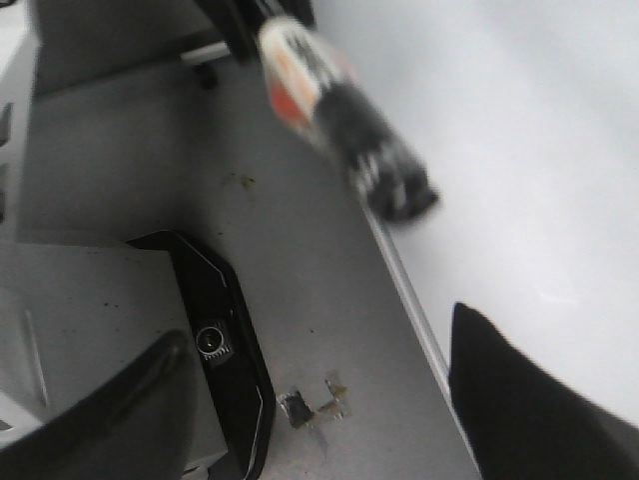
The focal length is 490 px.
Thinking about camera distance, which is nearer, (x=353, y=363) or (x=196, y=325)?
(x=196, y=325)

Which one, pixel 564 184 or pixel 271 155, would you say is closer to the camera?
pixel 564 184

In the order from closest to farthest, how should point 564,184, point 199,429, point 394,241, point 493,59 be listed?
point 564,184 → point 493,59 → point 394,241 → point 199,429

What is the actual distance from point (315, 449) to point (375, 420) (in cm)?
13.5

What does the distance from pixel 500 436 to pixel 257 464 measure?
3.057ft

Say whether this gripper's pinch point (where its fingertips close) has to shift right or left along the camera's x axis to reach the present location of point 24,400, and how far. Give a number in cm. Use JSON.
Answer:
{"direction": "left", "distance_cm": 24.9}

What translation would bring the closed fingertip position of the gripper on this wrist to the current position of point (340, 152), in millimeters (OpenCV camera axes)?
(4, -53, 22)

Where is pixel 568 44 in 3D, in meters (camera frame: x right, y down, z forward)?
(0.150, -0.109, 0.294)

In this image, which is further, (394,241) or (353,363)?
(353,363)

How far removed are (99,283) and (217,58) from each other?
0.73 metres

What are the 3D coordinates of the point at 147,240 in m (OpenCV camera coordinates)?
(-0.329, 0.023, 0.959)

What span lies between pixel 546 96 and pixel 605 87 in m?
0.03

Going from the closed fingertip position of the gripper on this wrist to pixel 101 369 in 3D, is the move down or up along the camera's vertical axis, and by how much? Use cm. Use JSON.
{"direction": "down", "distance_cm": 13.9}

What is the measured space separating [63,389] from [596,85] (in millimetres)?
561

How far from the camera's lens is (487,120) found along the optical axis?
1.122 ft

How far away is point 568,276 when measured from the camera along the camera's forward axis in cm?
31.3

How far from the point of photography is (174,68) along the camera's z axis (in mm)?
1210

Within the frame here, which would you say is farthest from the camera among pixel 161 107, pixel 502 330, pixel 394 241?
pixel 161 107

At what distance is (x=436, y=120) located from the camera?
376 mm

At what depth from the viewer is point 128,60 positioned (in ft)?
3.76

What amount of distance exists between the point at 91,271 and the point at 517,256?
21.43 inches

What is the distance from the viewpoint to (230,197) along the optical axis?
1.13m

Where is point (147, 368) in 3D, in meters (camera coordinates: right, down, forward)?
(-0.031, 0.026, 0.091)

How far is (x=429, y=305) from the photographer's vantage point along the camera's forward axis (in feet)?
1.34

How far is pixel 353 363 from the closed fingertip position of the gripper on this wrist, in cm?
95.2

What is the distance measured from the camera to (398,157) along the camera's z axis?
131 mm

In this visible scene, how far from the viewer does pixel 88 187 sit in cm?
111.8
